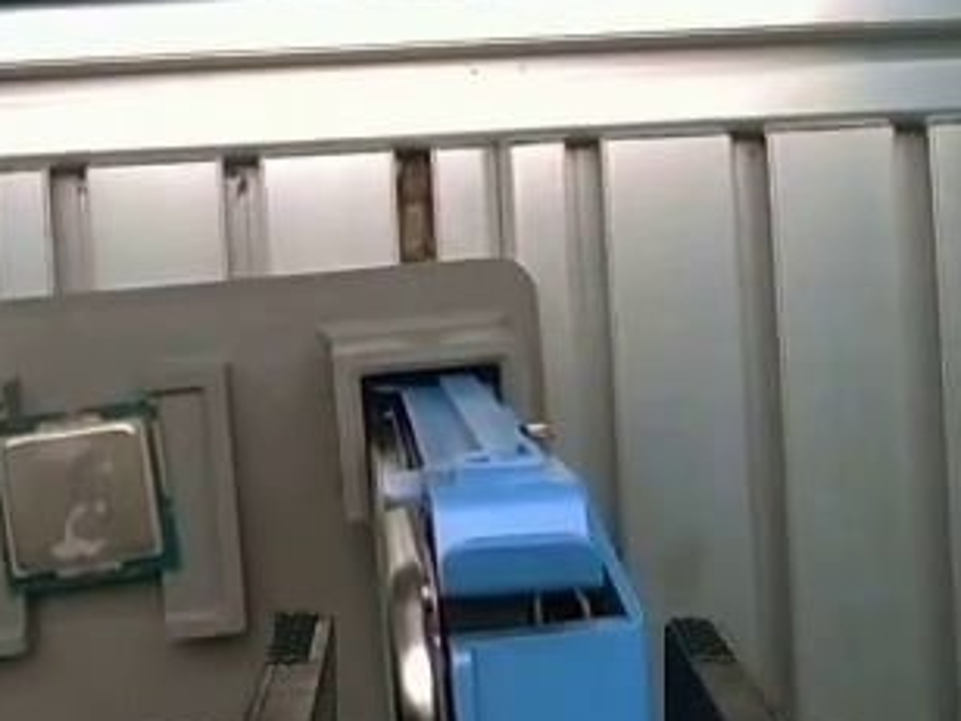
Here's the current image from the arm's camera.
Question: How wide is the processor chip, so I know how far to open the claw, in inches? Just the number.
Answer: 1.3

